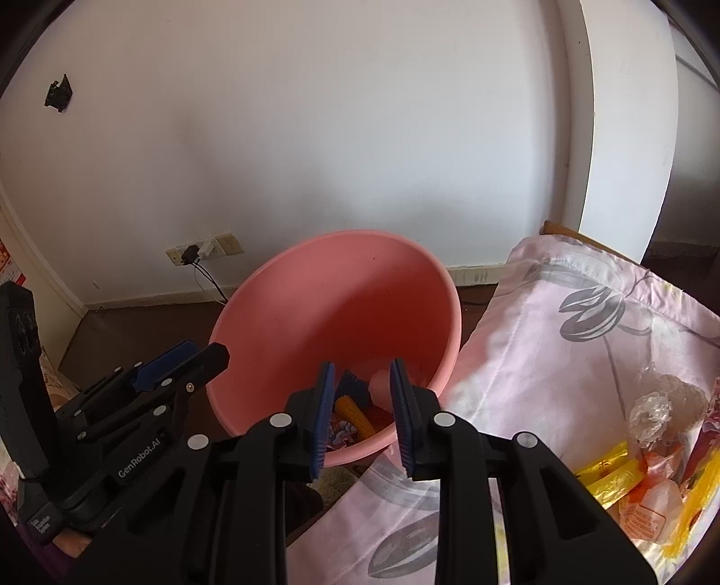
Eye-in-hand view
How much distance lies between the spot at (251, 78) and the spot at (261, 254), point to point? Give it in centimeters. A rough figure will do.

Estimated: 57 cm.

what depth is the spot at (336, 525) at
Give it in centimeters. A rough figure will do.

13 cm.

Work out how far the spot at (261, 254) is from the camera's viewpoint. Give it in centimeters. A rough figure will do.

Somewhere near 89 cm.

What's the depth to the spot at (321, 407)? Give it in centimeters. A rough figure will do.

It's roughly 9 cm from the lens.

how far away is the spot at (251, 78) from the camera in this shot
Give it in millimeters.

About 440 mm from the camera.

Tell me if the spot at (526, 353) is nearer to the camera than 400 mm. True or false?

true

